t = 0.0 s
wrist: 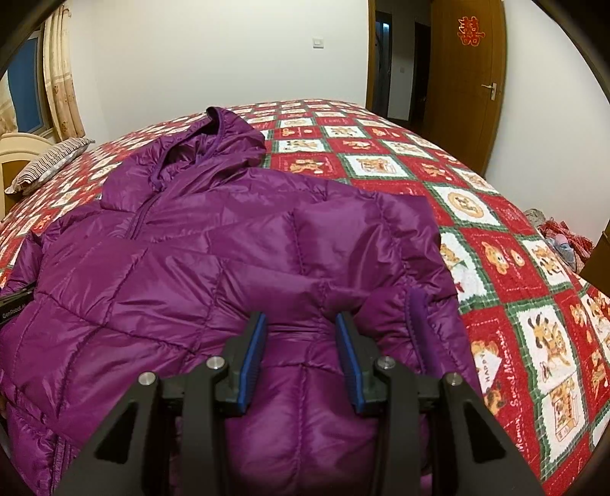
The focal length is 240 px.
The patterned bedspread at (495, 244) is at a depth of 17.4 cm.
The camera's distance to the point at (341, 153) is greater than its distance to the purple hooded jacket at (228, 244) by 18.4 cm.
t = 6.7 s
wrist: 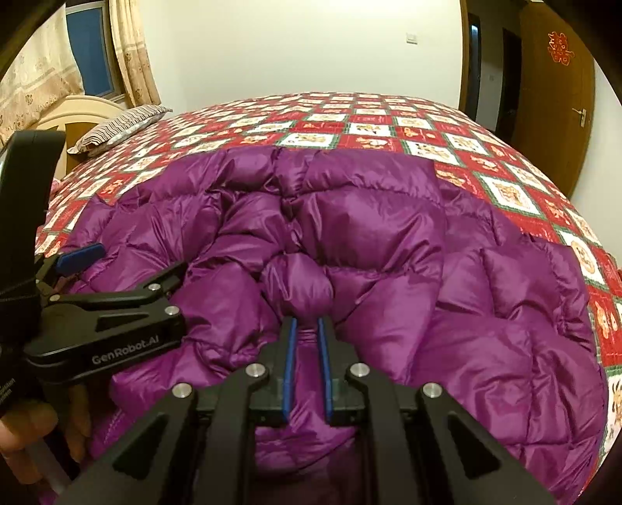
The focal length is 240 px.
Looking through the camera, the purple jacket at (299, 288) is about 12.1 cm away.
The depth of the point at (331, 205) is 13.4 cm.
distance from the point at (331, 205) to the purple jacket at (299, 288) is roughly 5.1 cm
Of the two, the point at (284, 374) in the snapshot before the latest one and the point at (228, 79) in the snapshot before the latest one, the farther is the point at (228, 79) in the snapshot before the latest one.
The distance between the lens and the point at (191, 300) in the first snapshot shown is 11.7 cm.
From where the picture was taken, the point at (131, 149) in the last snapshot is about 57.8 cm away.
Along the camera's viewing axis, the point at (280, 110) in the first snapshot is 67.4 cm out.
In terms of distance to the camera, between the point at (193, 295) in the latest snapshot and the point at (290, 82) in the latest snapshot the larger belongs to the point at (290, 82) in the latest snapshot.
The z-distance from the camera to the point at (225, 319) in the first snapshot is 11.7 cm.
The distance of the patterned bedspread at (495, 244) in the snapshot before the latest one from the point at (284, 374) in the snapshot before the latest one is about 23.0 cm.
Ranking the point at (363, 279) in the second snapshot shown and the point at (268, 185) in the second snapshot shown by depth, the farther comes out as the point at (268, 185) in the second snapshot shown.
